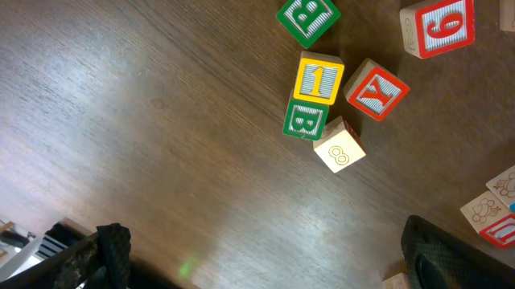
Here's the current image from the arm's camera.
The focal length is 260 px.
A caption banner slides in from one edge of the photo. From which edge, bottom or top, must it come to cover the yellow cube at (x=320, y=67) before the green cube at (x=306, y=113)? top
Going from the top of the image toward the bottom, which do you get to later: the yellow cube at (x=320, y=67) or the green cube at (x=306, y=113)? the green cube
